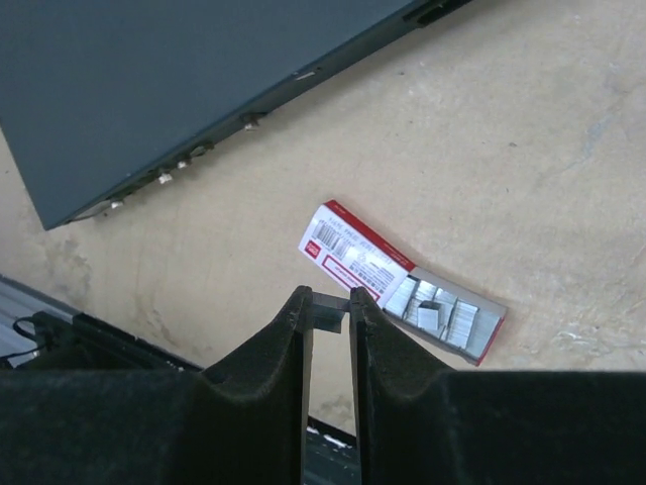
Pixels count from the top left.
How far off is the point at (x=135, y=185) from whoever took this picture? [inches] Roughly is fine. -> 13 inches
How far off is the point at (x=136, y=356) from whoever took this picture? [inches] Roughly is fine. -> 17 inches
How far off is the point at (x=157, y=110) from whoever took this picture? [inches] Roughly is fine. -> 11 inches
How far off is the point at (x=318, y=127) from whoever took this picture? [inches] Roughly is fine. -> 11 inches
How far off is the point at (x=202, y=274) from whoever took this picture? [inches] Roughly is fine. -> 14 inches
